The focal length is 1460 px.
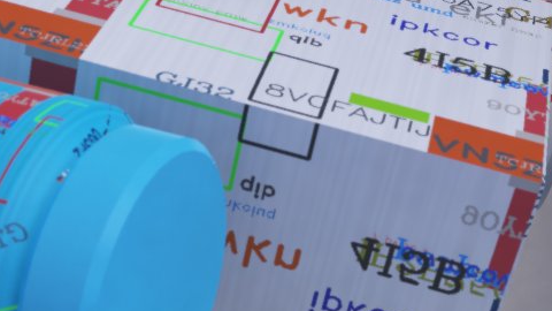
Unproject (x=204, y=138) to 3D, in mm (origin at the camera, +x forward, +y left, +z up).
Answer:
(316, 16, 4)

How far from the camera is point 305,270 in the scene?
327 mm

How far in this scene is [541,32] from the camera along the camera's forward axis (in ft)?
1.23

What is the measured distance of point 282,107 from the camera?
0.31m

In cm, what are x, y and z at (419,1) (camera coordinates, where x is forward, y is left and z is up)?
(37.7, -3.7, 3.9)

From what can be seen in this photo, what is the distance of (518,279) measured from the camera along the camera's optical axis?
1.531 feet

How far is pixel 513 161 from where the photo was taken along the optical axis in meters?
0.31

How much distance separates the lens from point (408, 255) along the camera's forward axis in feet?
1.05

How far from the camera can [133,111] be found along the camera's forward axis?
31.6 centimetres

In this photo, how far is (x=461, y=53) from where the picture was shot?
0.35 m

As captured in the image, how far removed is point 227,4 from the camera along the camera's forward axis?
35.2 cm
